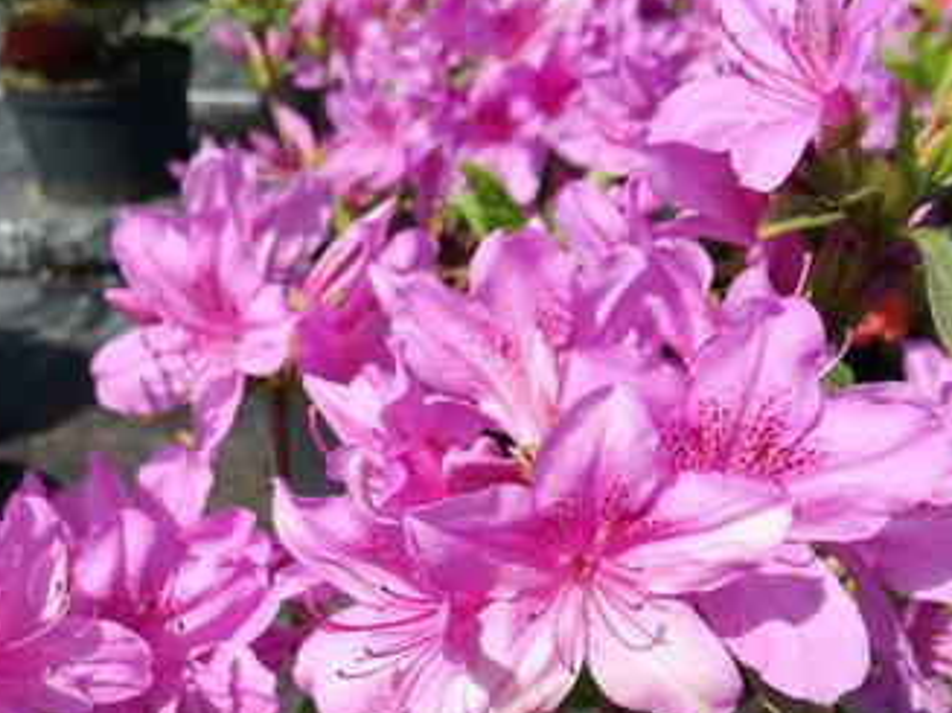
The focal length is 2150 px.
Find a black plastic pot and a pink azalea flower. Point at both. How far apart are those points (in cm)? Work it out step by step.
Black plastic pot: pixel (109, 126), depth ≈ 147.8 cm
Pink azalea flower: pixel (816, 478), depth ≈ 39.0 cm
Gap in the image plane ≈ 40.1 cm
Depth gap = 147.8 − 39.0 = 108.8 cm
Distance = √(gap in the image plane² + depth gap²) = √(40.1² + 108.8²) = 116.0 cm
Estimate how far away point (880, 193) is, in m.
0.43
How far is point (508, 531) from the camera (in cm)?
38.1
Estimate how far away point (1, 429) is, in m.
1.20
